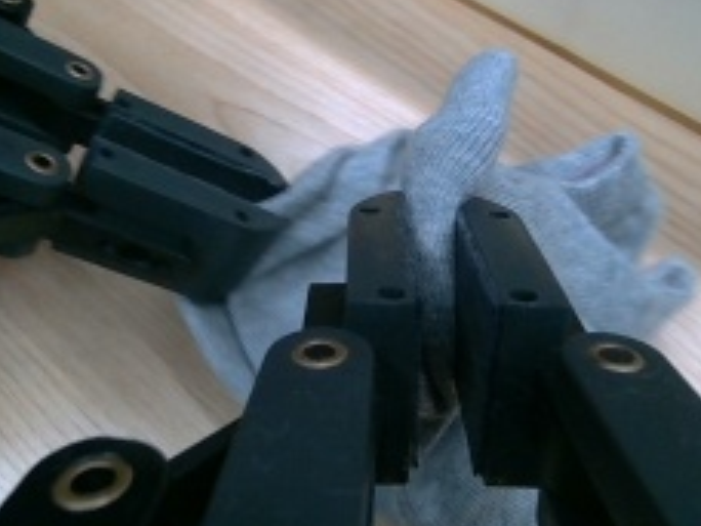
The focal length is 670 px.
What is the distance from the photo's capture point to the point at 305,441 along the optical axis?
0.056 metres

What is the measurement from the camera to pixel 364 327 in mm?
75

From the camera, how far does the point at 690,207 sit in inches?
6.75

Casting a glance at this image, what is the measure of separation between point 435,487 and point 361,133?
104 mm

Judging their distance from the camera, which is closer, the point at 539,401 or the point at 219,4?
the point at 539,401

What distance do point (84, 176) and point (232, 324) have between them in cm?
4.2

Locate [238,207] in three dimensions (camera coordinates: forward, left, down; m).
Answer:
(0.131, 0.022, -0.011)

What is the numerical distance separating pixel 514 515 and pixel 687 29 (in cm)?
12.5

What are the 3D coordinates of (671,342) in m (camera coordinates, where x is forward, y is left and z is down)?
(0.154, -0.075, 0.019)

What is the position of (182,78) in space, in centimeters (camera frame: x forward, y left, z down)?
(19.4, 4.9, -5.4)

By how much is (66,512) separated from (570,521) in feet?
0.153

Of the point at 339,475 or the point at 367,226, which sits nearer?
the point at 339,475

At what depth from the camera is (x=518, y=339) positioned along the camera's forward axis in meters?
0.073

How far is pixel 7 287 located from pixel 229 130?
0.068 meters

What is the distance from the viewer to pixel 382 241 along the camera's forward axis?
89 millimetres

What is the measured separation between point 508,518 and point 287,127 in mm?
118

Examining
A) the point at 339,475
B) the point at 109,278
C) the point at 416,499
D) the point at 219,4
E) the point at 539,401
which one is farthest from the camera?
the point at 219,4

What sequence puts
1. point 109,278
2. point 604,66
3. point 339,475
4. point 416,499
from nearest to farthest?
point 339,475 < point 416,499 < point 109,278 < point 604,66

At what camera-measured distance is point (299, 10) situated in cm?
20.7

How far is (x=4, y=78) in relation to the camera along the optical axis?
5.20 inches

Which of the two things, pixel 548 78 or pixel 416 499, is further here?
pixel 548 78

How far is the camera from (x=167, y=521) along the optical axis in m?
0.056

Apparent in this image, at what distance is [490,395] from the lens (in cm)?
7.6
